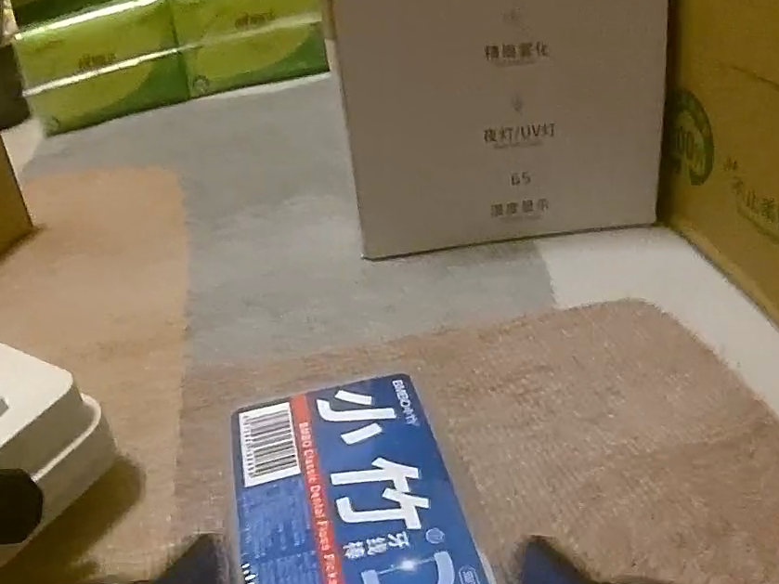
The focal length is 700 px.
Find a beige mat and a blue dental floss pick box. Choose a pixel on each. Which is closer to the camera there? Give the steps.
Beige mat: at (652, 443), depth ≈ 18.7 cm
Blue dental floss pick box: at (366, 537), depth ≈ 12.5 cm
Depths: 12.5 < 18.7
Answer: blue dental floss pick box
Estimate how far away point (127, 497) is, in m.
0.195
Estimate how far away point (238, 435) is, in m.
0.152
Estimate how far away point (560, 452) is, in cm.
19.0
